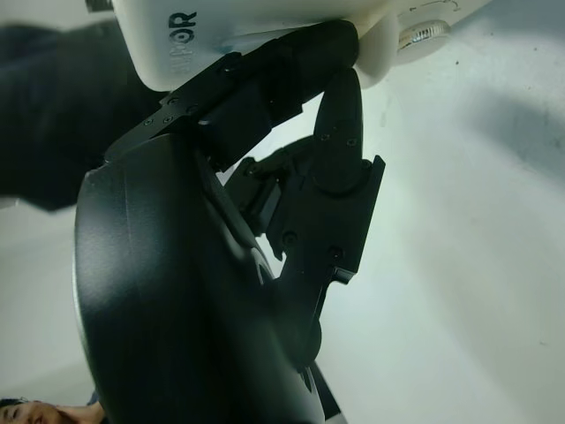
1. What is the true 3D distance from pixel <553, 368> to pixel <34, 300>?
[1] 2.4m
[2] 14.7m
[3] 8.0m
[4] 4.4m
[1]
